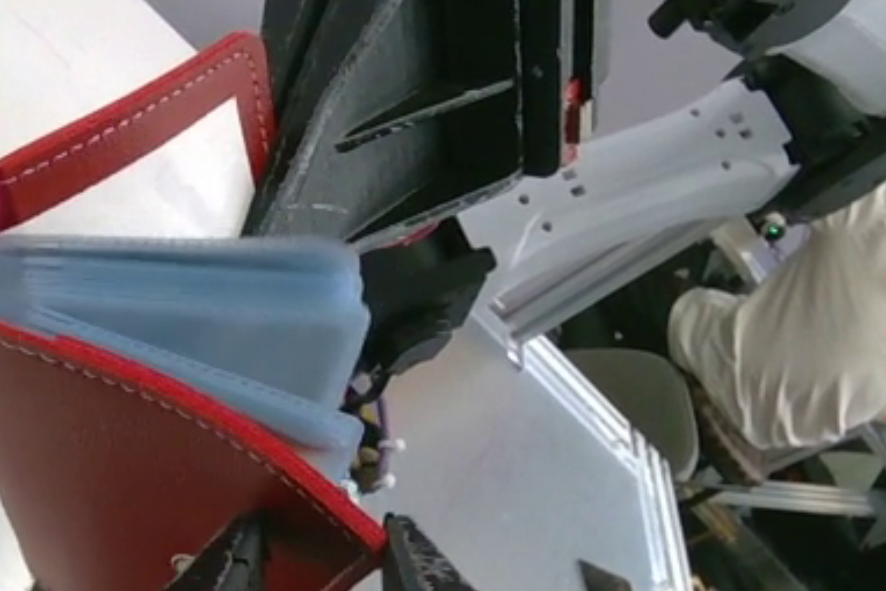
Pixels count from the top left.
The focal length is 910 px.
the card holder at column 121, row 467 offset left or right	0.030 meters left
